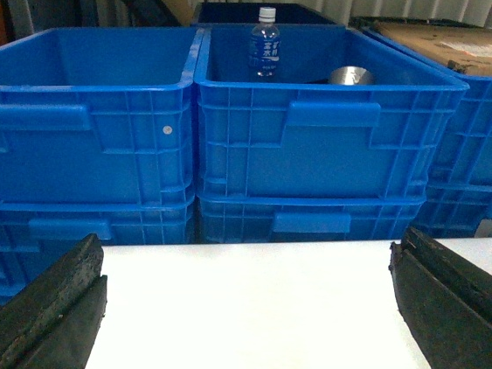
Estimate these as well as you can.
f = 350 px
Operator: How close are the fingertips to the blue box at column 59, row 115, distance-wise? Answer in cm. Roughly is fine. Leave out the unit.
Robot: 33
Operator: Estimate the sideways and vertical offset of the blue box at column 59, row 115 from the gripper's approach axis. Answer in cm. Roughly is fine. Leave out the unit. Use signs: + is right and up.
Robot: (-17, -7)
